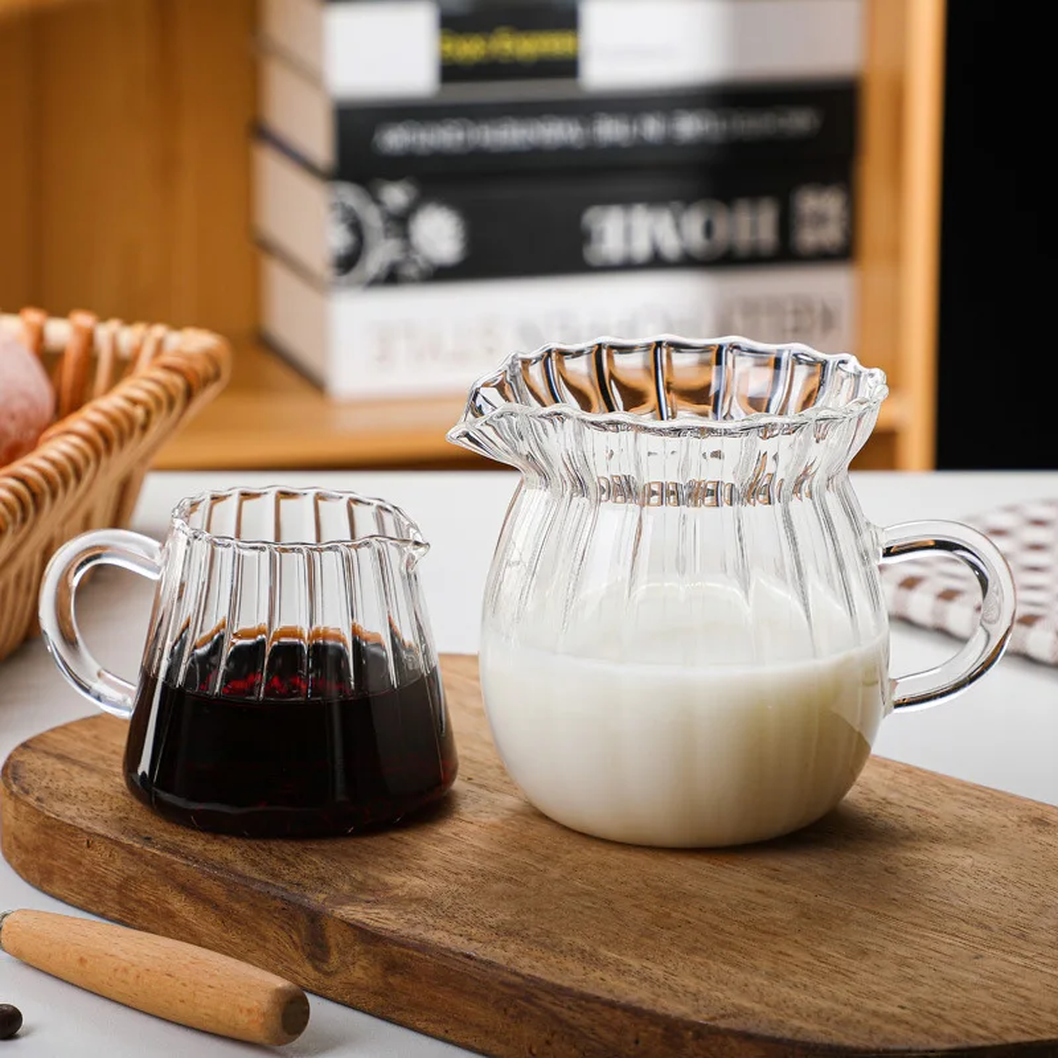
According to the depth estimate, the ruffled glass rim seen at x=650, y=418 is 21 inches from the camera.
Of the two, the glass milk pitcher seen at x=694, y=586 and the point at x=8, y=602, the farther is the point at x=8, y=602.
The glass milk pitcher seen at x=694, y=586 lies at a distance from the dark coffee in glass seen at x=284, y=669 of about 3 inches.
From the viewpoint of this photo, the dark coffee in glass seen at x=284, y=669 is 21 inches away.
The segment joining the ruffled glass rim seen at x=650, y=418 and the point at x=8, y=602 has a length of 8 inches.
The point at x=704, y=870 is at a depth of 20 inches.
